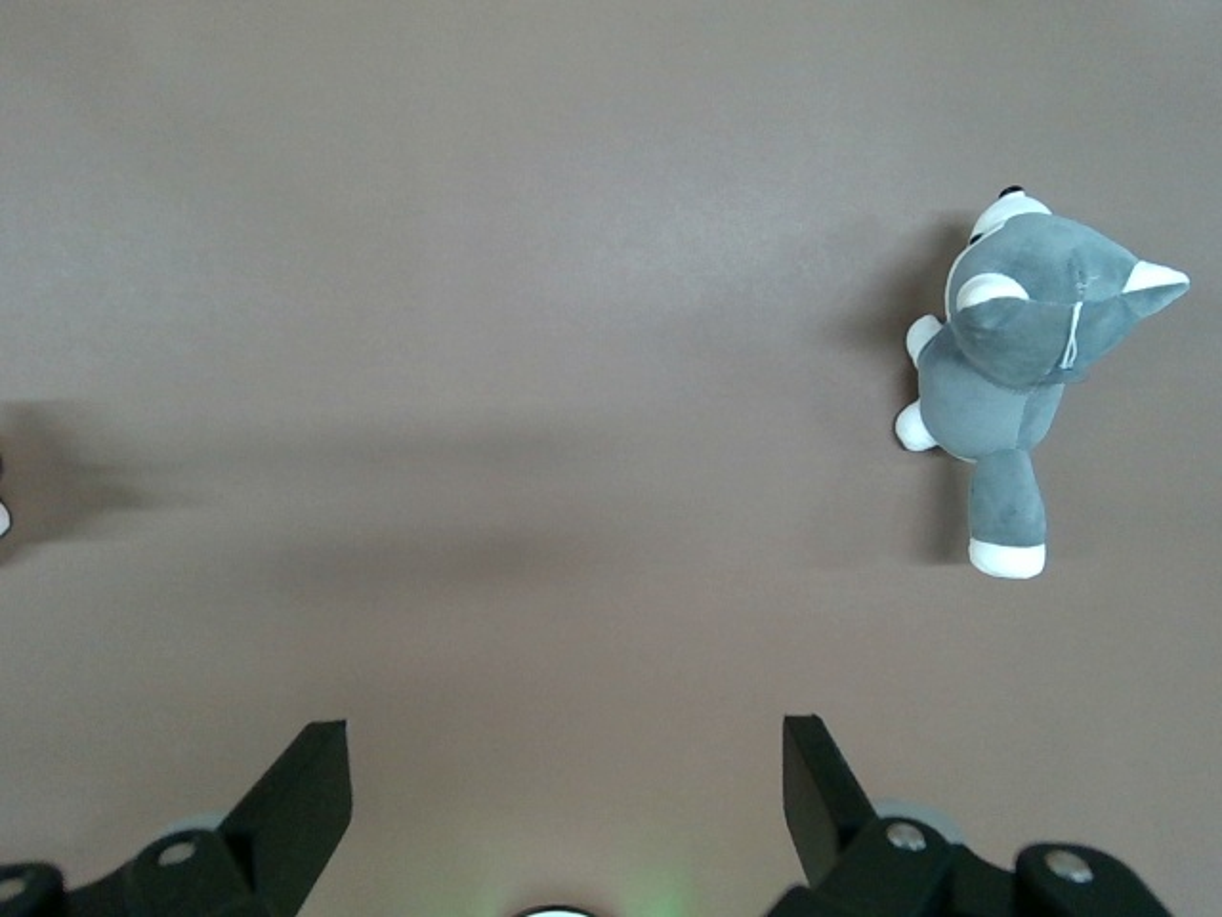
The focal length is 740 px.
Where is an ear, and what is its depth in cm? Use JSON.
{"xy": [1152, 287], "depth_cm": 45.9}
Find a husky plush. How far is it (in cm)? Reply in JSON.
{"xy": [1045, 295], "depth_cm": 45.7}
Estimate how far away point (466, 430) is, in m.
0.623
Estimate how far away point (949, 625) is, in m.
0.662
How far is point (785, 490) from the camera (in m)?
0.637
